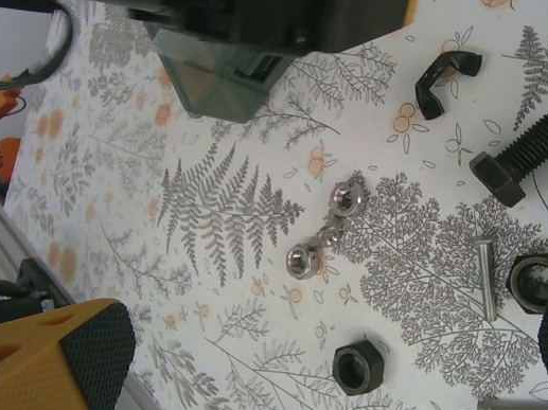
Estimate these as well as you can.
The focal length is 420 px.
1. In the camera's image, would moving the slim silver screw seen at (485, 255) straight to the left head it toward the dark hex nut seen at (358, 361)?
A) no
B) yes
B
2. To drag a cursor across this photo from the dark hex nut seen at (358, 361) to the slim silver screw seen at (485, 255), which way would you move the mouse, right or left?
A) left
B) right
B
